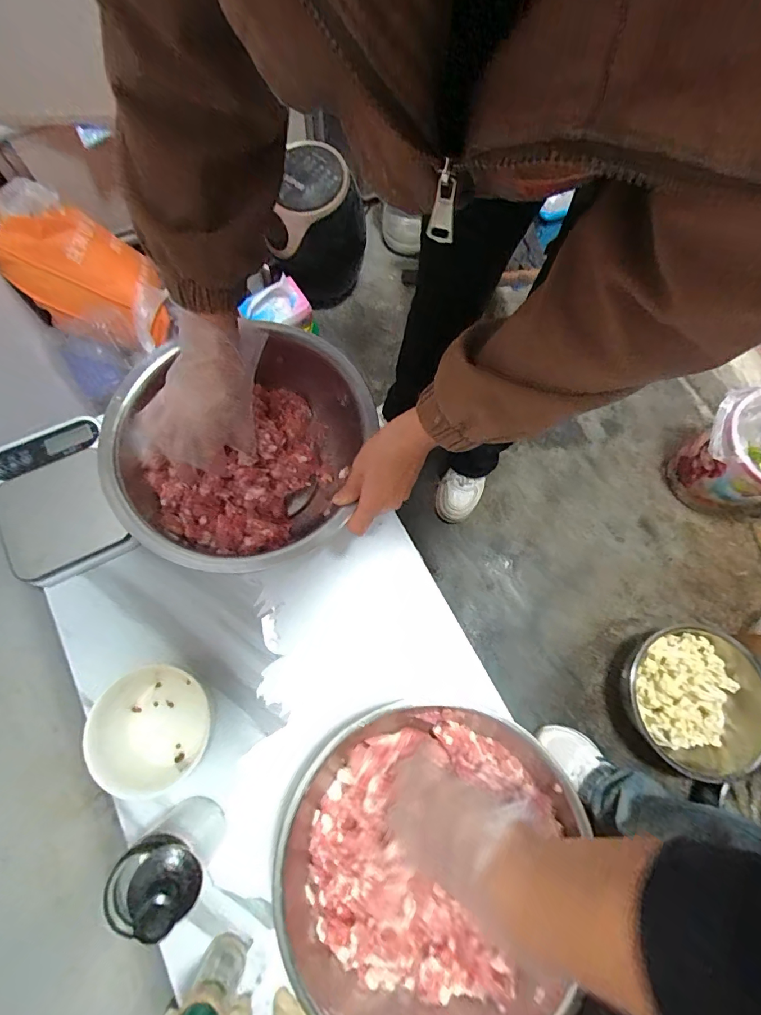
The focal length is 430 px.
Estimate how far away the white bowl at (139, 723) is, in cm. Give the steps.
Endpoints: (146, 666), (146, 797)
Actual size ~ 13.3 cm
Size in the image = 797 - 666 = 131 px
Distance = focal length * actual size / size in the image = 430 * 13.3 / 131 = 43.7 cm
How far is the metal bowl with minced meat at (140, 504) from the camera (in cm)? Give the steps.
Endpoints: (101, 426), (378, 426)
Actual size ~ 31.7 cm
Size in the image = 378 - 101 = 277 px
Distance = focal length * actual size / size in the image = 430 * 31.7 / 277 = 49.2 cm
